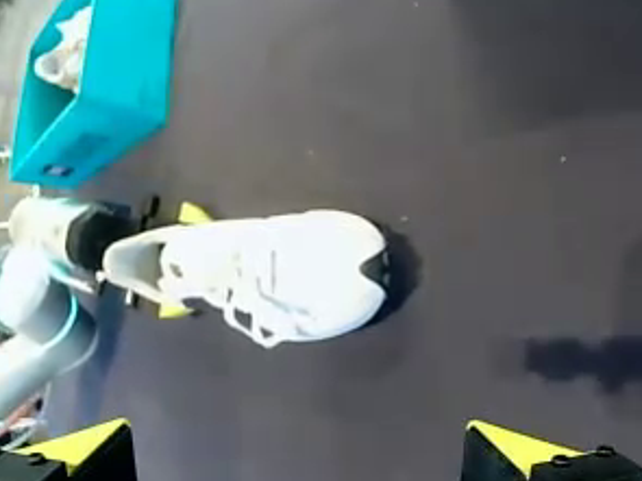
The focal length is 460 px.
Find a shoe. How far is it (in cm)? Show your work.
Position in the image: (292, 277)
Opposite edges: (240, 221), (253, 338)
Size in pixels = √((253 - 240)² + (338 - 221)²) = 118 px
Physical size ≈ 9.5 cm
Distance = focal length · physical size / size in pixels = 460 · 9.5 / 118 = 37.0 cm
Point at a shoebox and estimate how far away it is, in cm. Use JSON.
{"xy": [68, 131], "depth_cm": 57.2}
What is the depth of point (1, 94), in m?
4.739
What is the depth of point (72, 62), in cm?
67.6
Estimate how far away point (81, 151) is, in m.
0.647
